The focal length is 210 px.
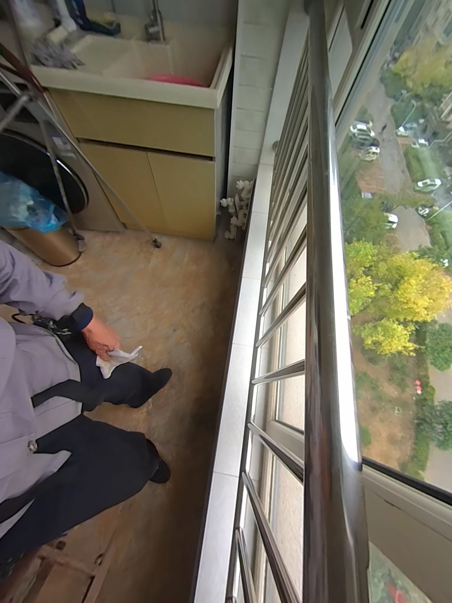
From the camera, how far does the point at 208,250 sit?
5.070ft

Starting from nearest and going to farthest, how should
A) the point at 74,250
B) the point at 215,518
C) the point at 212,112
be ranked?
the point at 215,518 → the point at 212,112 → the point at 74,250

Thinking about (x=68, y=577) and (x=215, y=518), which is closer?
(x=215, y=518)

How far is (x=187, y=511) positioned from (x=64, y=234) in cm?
175.7

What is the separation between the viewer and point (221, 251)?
1542 mm

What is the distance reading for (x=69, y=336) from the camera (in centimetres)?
46.7

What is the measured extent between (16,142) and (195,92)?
3.016 feet

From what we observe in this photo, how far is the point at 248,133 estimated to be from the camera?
1.259 meters

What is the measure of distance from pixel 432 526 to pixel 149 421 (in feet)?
3.891

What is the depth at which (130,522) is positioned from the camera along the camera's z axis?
36.76 inches

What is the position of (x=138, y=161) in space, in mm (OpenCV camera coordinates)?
(-460, -736, 1085)

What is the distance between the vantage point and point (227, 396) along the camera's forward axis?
0.802m

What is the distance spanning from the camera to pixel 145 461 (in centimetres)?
71.2

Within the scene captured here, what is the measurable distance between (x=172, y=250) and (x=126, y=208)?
0.389 m

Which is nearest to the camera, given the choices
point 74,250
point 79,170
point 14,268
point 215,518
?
point 14,268

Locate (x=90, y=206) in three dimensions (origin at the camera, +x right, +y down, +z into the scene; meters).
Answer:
(-0.876, -0.610, 1.332)

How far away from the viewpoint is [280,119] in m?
1.179

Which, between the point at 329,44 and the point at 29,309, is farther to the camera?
the point at 329,44

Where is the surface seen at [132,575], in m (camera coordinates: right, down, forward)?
(-0.393, 1.149, 0.868)

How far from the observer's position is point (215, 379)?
1160 mm

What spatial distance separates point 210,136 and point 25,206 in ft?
3.333

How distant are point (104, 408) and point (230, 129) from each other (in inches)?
68.38

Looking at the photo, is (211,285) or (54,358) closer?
(54,358)
